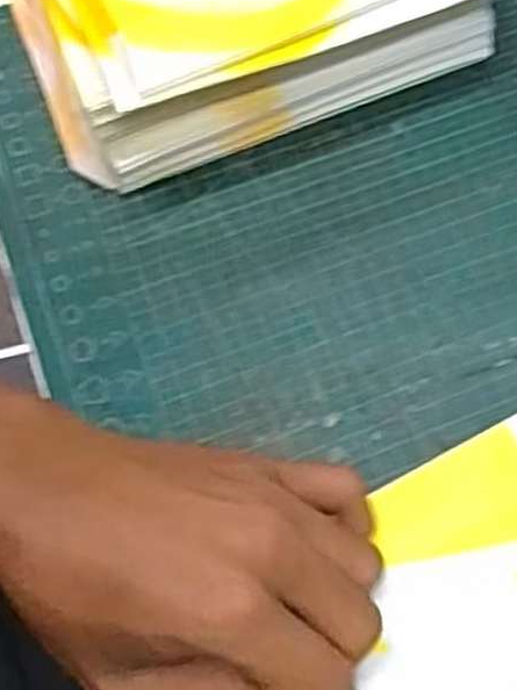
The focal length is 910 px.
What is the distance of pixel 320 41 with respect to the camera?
349 mm

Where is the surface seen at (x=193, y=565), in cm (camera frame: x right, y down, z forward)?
(-1.8, 6.4, 27.0)

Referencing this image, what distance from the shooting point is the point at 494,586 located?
0.34 metres

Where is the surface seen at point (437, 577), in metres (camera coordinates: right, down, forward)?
(0.068, 0.088, 0.341)

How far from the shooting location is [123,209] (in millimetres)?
406

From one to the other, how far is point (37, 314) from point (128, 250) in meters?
0.05

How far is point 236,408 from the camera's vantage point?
14.61 inches

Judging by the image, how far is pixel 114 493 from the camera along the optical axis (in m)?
0.29

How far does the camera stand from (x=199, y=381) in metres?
0.38

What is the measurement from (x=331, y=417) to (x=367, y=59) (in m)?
0.16

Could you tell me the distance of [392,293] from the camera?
380 millimetres

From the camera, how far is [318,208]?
39.4 cm

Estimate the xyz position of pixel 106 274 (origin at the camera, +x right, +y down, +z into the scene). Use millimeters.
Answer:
(-64, -30, 397)

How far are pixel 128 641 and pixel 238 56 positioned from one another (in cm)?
21.2

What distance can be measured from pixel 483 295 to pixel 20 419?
19.0cm

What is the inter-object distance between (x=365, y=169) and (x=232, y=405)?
120mm

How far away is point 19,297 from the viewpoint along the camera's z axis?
1.313 feet
